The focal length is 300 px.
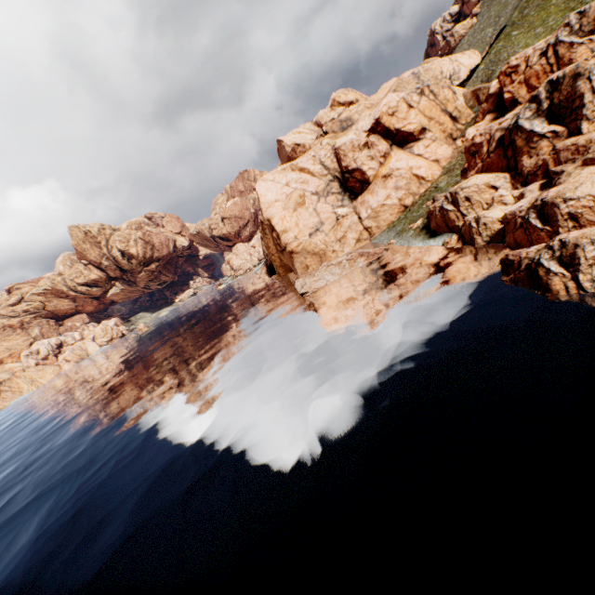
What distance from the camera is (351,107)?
68.9 m

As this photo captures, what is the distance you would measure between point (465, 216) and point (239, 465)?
1113 inches

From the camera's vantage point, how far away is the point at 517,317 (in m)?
14.5

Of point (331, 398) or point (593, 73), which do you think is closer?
point (331, 398)

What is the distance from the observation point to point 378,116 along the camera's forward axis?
53375 millimetres

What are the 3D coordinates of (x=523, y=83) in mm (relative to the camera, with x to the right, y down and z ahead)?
(32411, -30681, 42594)

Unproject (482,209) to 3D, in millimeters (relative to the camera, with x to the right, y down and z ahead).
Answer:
(17047, -8075, 27344)

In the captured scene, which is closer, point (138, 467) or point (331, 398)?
point (331, 398)

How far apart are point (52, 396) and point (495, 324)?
85.0 metres

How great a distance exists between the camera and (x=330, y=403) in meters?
15.4

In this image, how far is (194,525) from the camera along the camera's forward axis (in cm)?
1245

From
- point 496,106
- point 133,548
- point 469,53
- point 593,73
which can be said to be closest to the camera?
point 133,548

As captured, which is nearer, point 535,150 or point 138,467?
point 138,467

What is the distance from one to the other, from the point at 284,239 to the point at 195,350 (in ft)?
83.0

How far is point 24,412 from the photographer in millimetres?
64938

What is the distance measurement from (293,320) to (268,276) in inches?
1553

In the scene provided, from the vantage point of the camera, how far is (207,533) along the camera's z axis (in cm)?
1177

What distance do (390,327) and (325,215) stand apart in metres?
42.7

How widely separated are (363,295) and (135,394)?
28.8m

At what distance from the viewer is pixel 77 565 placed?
13.7 m

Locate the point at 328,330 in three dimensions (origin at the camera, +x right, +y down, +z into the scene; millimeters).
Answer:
(2547, 2699, 24328)

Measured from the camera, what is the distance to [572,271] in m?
14.1

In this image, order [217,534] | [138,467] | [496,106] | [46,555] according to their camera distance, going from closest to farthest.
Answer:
[217,534] < [46,555] < [138,467] < [496,106]
